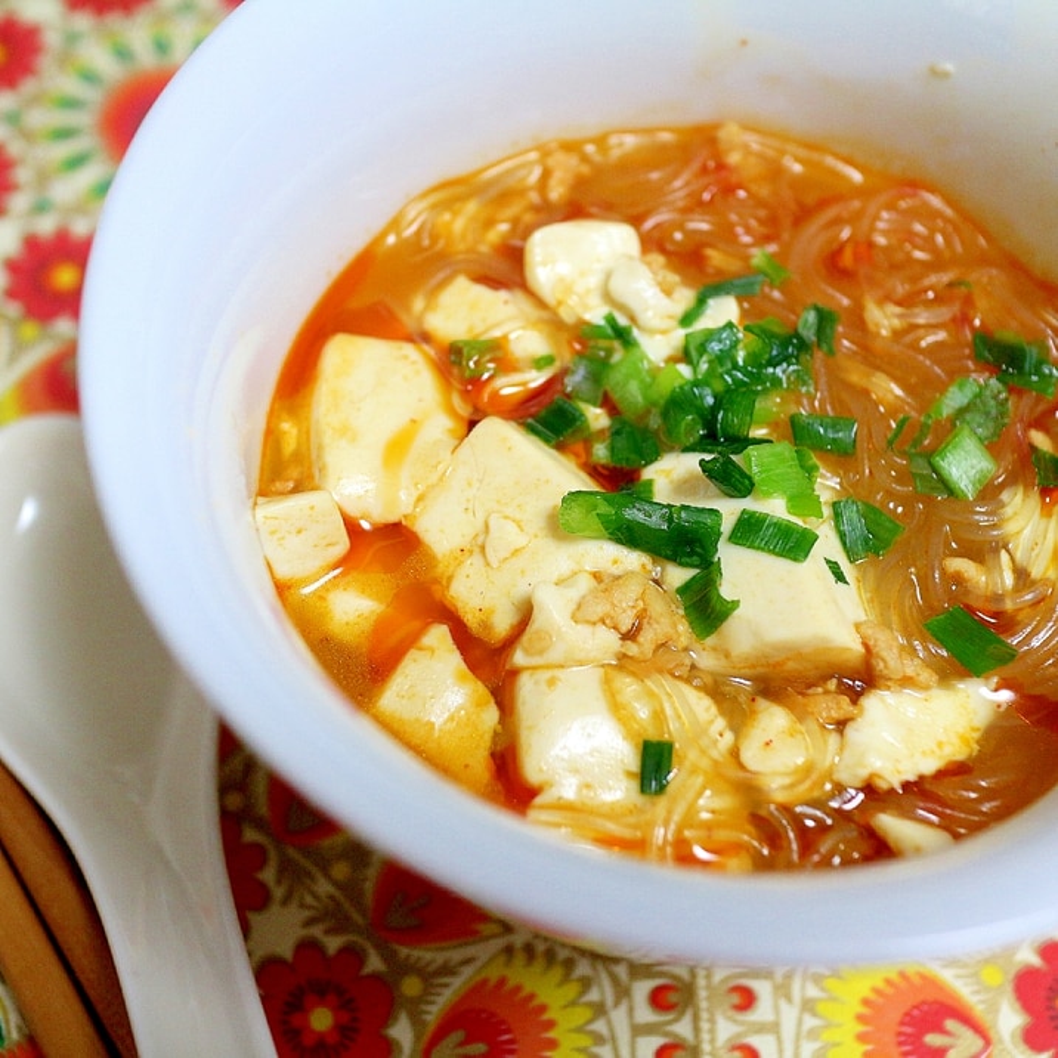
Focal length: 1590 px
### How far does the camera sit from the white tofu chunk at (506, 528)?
8.1 in

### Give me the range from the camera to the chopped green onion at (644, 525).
8.0 in

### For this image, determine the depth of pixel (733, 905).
6.0 in

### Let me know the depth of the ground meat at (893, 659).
7.8 in

